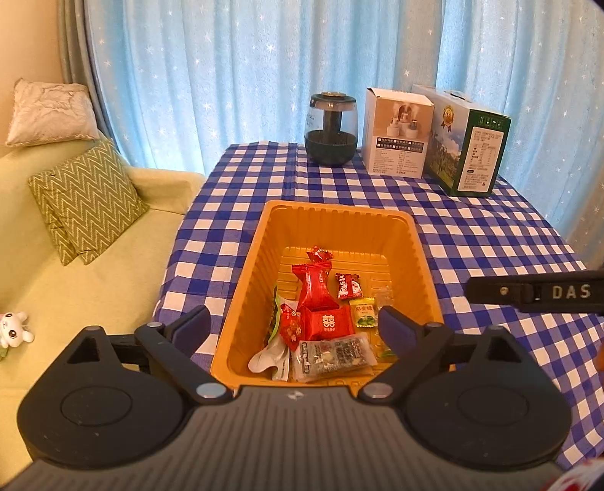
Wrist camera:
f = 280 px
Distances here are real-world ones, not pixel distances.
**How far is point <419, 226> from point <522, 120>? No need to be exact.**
approx. 68 cm

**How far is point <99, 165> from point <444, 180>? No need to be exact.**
approx. 115 cm

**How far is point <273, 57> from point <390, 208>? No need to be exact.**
approx. 63 cm

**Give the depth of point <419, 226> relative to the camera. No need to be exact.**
approx. 47 cm

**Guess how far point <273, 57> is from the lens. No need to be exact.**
approx. 76 cm

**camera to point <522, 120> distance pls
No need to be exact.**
approx. 66 cm

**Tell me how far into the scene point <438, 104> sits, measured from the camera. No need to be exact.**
approx. 53 cm

